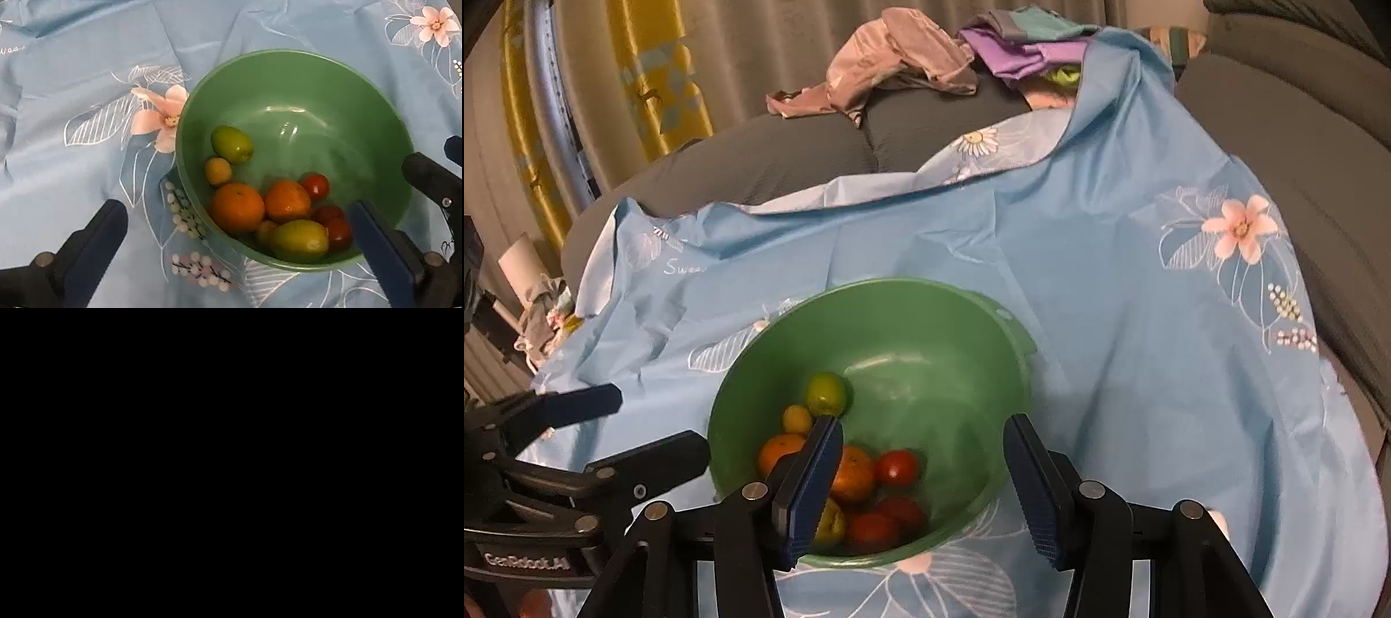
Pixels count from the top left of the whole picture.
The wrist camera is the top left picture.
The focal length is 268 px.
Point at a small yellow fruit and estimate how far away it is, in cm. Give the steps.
Location: (218, 171)
Opposite edges: (205, 175), (231, 167)
Size in the image = √((231 - 205)² + (175 - 167)²) = 27 px
Real size ≈ 2.5 cm
Depth = focal length × real size / size in the image = 268 × 2.5 / 27 = 24.8 cm
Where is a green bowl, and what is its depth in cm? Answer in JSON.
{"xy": [285, 76], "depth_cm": 27.9}
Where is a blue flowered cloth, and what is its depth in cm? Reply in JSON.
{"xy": [66, 68], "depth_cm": 32.5}
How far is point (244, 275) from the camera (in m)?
0.201
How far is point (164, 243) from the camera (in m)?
0.204
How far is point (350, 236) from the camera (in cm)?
19.5
